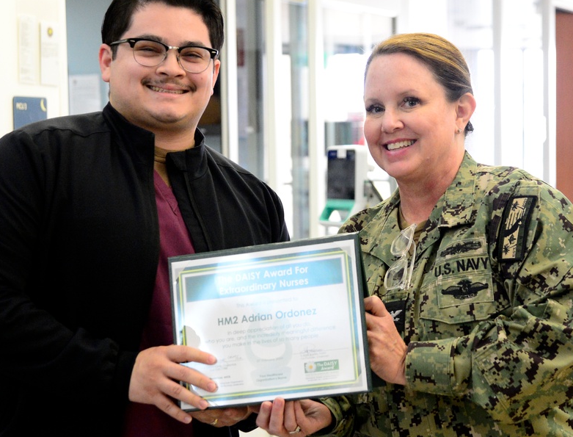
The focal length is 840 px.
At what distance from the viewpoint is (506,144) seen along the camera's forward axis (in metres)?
7.37

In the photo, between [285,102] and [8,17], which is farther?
[285,102]

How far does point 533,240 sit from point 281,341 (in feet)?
1.73

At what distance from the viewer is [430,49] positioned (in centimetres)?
180

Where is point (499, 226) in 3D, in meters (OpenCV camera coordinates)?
(0.42, 0.02, 1.67)

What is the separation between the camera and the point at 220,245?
1918mm

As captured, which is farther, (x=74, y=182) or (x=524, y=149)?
(x=524, y=149)

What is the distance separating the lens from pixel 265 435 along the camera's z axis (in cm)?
464

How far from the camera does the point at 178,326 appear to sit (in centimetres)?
166

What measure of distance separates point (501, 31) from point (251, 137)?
344 centimetres

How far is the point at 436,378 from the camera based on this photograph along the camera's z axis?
1.61 m

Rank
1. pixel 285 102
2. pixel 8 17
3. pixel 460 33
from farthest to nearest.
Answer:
pixel 460 33, pixel 285 102, pixel 8 17

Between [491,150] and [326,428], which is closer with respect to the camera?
[326,428]

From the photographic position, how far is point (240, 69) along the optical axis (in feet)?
15.2

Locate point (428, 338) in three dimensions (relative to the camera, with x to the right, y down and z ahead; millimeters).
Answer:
(289, 244, 1706)

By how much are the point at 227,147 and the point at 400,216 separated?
8.96ft

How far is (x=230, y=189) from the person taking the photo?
2.06 meters

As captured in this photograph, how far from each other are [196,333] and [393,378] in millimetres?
401

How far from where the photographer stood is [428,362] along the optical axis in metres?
1.62

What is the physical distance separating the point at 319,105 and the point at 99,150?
318cm

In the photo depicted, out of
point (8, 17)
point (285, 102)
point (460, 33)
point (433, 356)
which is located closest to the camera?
point (433, 356)

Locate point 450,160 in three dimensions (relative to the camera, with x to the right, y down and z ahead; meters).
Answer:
(0.36, -0.13, 1.84)

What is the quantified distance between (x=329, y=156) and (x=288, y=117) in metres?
0.36
